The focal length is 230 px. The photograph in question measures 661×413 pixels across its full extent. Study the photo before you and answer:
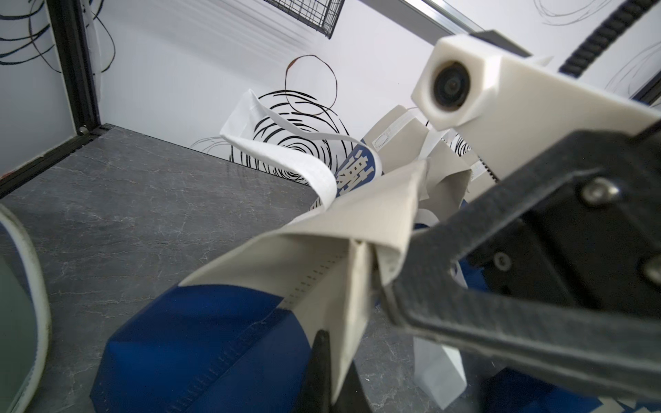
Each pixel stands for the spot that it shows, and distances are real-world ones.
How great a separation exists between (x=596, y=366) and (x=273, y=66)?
1.856 feet

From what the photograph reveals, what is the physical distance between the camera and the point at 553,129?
0.319 feet

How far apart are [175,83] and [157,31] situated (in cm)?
8.3

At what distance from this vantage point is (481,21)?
1.535ft

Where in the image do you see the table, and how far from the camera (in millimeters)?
(124, 200), 359 millimeters

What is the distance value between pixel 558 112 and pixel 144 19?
1.993 feet

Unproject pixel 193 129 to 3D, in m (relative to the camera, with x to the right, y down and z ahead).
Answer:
(-0.310, -0.171, 0.532)

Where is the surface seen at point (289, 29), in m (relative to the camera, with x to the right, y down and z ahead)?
(-0.078, -0.330, 0.454)

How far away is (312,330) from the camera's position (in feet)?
0.32

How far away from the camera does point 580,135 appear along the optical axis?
71mm

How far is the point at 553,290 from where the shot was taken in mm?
74

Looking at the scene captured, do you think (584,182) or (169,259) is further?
(169,259)

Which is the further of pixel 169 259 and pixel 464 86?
pixel 169 259

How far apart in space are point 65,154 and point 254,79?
0.35m

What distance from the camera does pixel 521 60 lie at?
9.8cm

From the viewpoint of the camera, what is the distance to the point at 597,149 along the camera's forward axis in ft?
0.22

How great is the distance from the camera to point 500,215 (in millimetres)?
62
